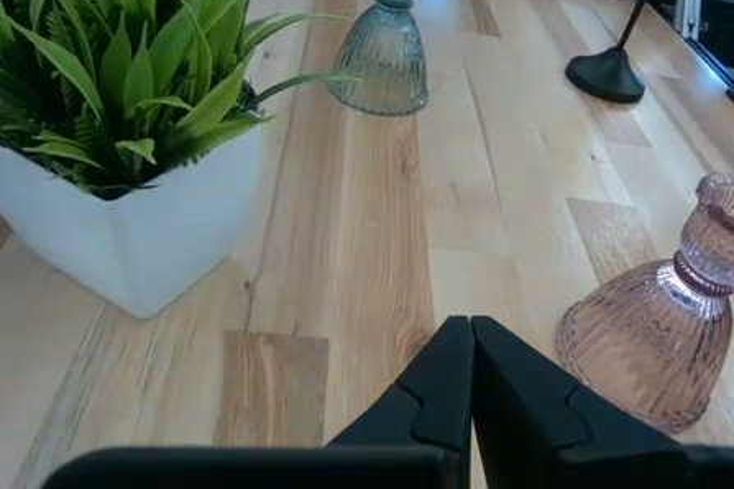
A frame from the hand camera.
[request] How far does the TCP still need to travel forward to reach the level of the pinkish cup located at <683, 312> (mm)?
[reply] 86 mm.
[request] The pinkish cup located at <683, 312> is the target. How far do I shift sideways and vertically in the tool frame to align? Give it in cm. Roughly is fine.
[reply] Move 9 cm to the right and 4 cm down.
